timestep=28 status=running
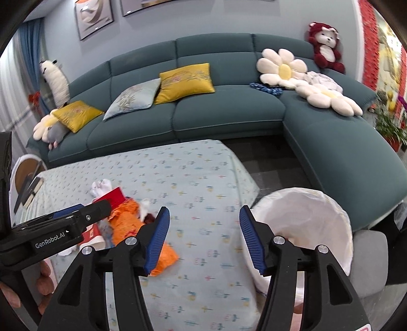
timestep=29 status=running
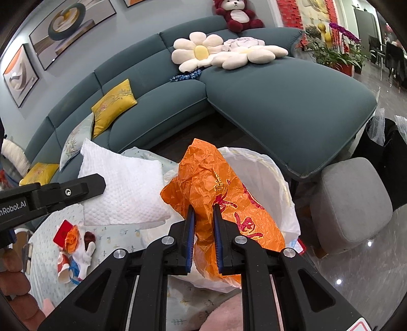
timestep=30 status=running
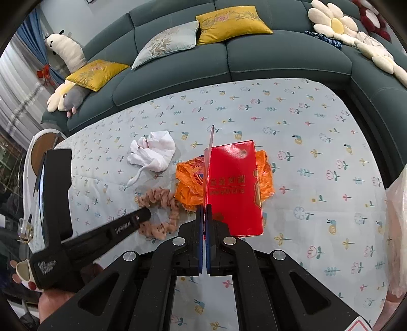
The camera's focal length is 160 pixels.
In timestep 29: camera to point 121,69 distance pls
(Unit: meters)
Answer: 1.069
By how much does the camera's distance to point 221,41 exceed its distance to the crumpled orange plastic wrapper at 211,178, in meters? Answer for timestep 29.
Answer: 0.958
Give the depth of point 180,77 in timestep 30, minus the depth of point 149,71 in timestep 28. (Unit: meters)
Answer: -0.508
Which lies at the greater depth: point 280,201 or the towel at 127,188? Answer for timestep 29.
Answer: point 280,201
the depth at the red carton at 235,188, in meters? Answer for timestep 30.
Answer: 0.134
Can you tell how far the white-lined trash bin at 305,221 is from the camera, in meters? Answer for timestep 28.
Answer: 0.353
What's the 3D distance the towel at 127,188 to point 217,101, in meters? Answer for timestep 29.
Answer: 0.727
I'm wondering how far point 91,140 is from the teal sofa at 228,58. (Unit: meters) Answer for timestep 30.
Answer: 0.652
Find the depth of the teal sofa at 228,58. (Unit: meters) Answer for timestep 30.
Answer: 0.582
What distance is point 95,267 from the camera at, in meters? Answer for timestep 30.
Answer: 0.100
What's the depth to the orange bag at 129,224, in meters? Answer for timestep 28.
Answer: 0.273
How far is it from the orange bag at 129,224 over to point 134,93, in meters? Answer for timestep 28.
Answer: 1.048
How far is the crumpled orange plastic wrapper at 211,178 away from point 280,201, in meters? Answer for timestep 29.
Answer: 0.154
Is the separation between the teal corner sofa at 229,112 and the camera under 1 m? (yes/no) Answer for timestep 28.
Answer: yes
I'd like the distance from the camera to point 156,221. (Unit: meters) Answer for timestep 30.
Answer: 0.212
